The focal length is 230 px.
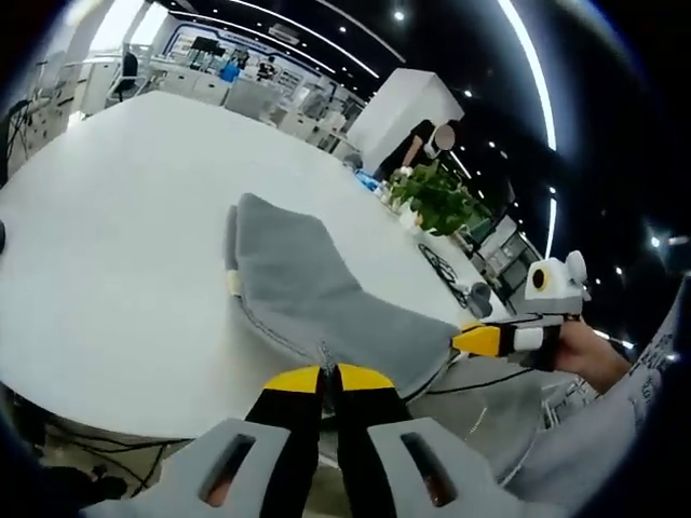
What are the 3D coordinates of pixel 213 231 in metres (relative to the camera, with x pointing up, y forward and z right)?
(0.042, 0.277, -0.169)

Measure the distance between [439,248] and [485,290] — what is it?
1.274 ft

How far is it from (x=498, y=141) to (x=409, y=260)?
4.411 meters

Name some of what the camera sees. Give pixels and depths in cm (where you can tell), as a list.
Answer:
- grey towel (312, 297): 28.1 cm
- potted plant (437, 201): 81.8 cm
- white counter (108, 247)

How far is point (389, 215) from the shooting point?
931 millimetres

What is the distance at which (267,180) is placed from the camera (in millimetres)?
489

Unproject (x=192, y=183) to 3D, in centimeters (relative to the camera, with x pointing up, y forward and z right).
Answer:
(13.3, 31.6, -24.7)

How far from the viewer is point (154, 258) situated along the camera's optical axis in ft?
0.624

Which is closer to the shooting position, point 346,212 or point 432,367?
point 432,367

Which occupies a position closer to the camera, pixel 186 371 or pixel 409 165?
pixel 186 371

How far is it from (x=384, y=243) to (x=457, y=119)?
411.8cm

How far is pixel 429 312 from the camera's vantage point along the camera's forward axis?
500 mm

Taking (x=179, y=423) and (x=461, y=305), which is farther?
(x=461, y=305)

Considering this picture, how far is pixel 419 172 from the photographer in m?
0.925

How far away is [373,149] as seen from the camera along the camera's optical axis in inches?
125.12

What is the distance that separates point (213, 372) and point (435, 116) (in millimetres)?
4239

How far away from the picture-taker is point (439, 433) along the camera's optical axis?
4.7 cm

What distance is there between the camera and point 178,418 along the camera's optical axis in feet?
0.361
